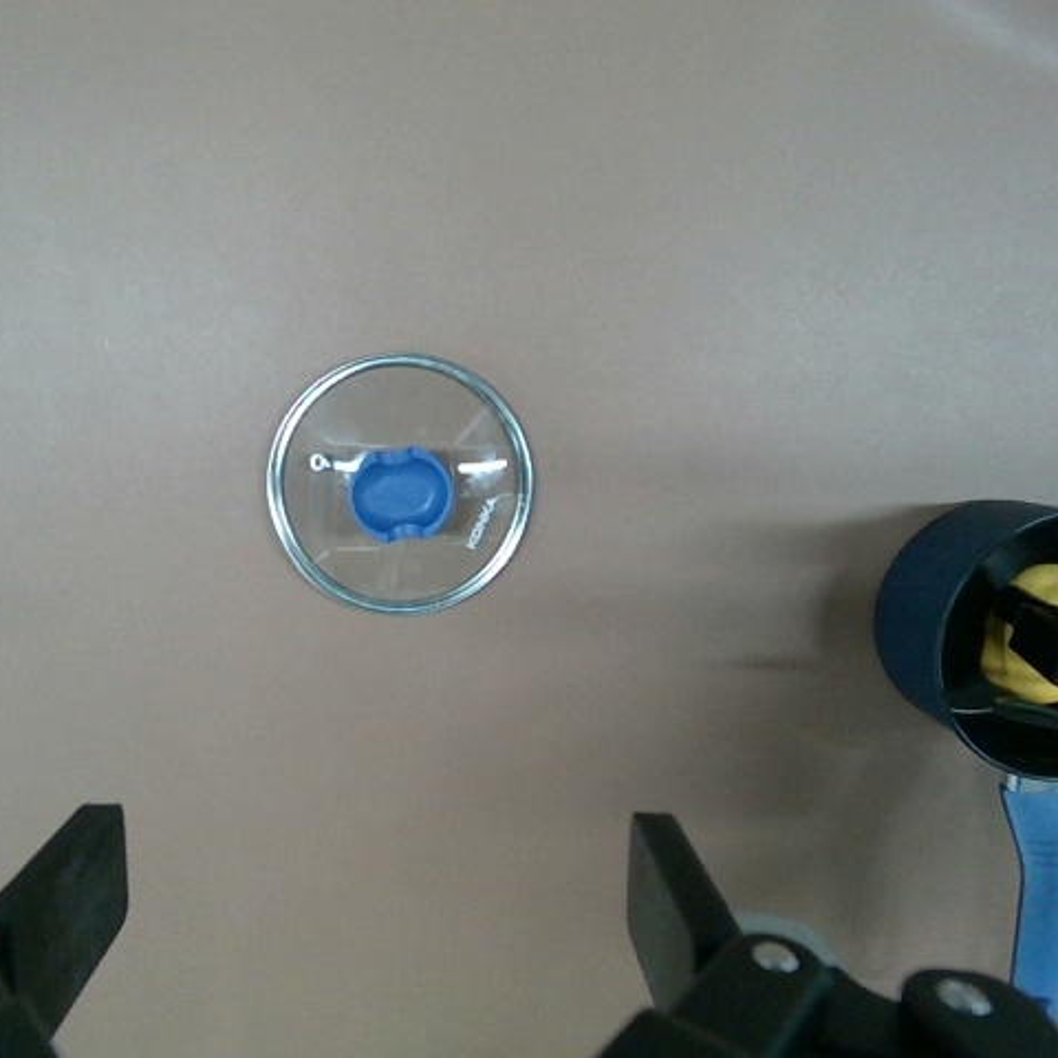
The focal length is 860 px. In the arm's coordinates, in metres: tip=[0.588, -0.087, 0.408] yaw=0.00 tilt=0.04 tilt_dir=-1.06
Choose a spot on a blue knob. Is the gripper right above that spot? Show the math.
Blue knob: at (404, 490)
Where the gripper would land: (405, 554)
Gap right in the image ≈ 0.001 m
Gap up in the image ≈ 0.048 m
Image right, in the arm's axes = (cos(yaw), sin(yaw)) = (cos(0.00), sin(0.00)) = (1.000, 0.000)
Image up, in the arm's axes = (-sin(yaw), cos(yaw)) = (0.000, 1.000)
Move = gap right × image right + gap up × image up = 0.001 × (1.000, 0.000) + 0.048 × (0.000, 1.000) = (0.001, 0.048) m
Target = tip + move = (0.588, -0.087) + (0.001, 0.048) = (0.589, -0.039) m
Distance to move = √(0.001² + 0.048²) = 0.048 m
Lined up (within 0.02 m)? 0.048 ≥ 0.02, so no
